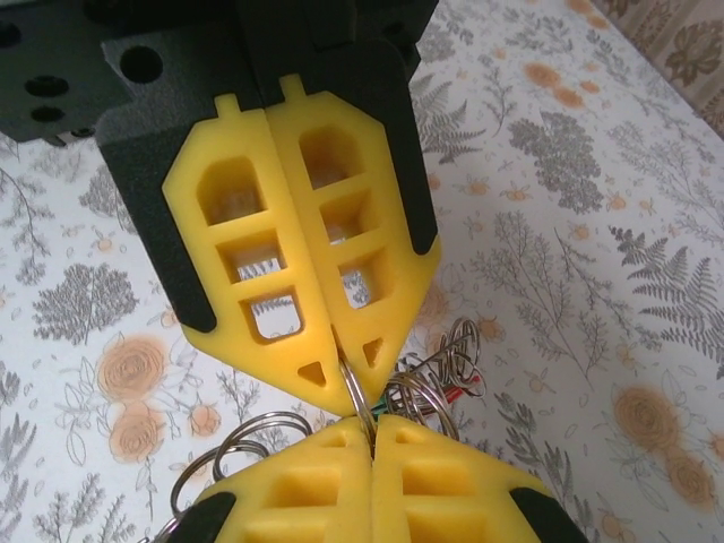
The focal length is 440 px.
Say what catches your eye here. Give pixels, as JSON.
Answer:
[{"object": "keys", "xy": [425, 388]}, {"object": "keyring", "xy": [355, 391]}]

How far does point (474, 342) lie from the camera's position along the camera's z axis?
0.307 m

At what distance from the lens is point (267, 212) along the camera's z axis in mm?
75

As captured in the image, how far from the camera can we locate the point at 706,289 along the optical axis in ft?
1.186

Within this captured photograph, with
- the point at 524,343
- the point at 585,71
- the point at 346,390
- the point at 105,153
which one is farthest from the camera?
the point at 585,71

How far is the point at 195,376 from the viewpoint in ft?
0.905

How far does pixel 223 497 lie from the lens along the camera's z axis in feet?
0.205

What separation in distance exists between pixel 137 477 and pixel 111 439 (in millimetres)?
28

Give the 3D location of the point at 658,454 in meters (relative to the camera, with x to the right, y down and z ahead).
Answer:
(0.193, 0.120, 0.287)

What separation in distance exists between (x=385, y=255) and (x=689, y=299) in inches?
14.72

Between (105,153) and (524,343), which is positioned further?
(524,343)

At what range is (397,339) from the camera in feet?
0.293

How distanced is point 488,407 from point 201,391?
0.183m

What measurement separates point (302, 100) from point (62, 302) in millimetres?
291

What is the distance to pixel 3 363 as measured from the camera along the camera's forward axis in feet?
0.870

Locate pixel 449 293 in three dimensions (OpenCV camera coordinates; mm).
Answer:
(63, 17, 329)

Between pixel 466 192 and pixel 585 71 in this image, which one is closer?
pixel 466 192

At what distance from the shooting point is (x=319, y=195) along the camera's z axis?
0.255 ft
